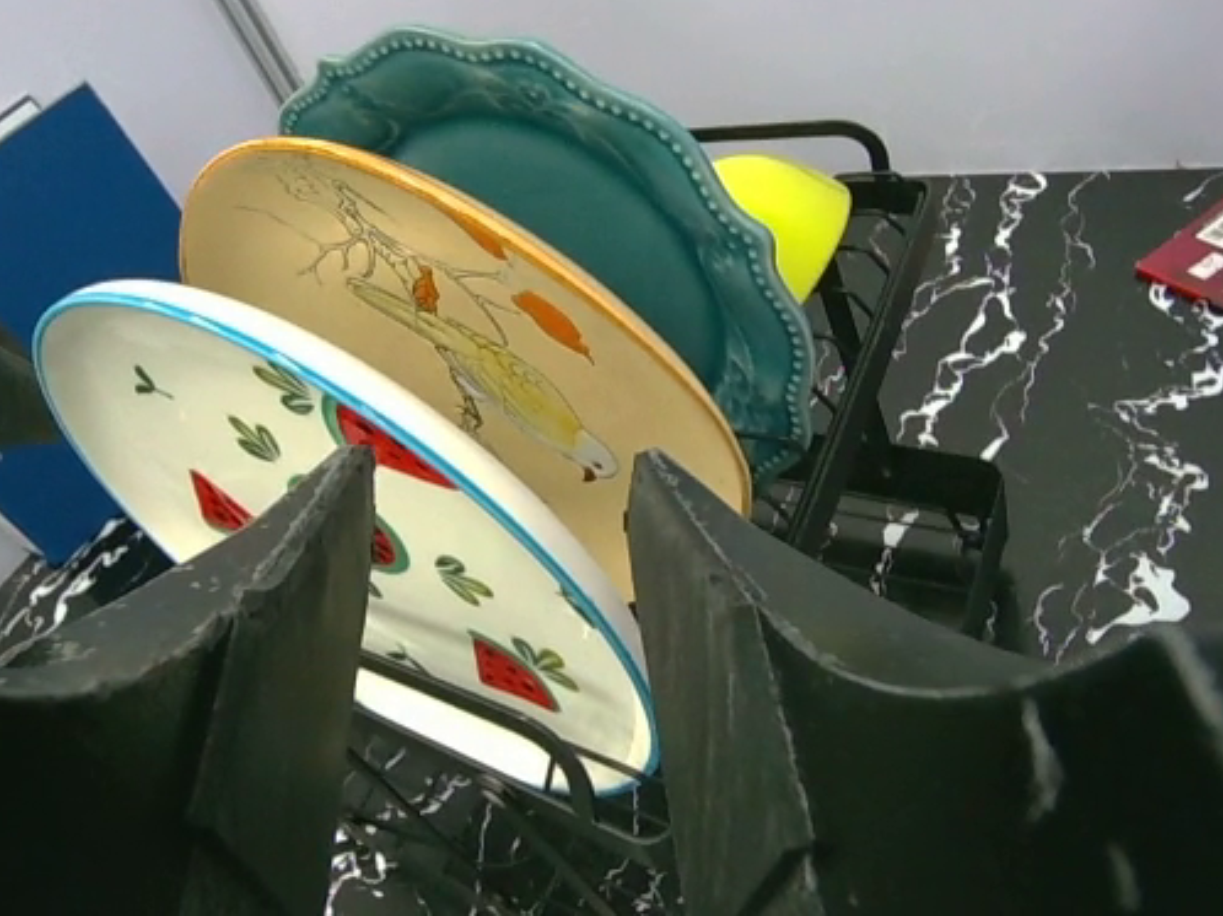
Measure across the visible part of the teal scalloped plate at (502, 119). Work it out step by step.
True size ≈ 15.7 cm
Edge pixels: (367, 46), (812, 369)
Size in pixels = √((812 − 367)² + (369 − 46)²) = 550 px
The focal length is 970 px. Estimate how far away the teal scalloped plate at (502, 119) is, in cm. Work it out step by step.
Depth = focal length × true size ÷ size in pixels = 970 × 15.7 ÷ 550 = 27.7 cm
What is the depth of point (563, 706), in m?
0.273
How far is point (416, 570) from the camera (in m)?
0.268
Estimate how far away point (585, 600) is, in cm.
19.2
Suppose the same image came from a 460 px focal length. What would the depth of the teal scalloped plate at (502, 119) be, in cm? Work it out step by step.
Depth = focal length × true size ÷ size in pixels = 460 × 15.7 ÷ 550 = 13.1 cm
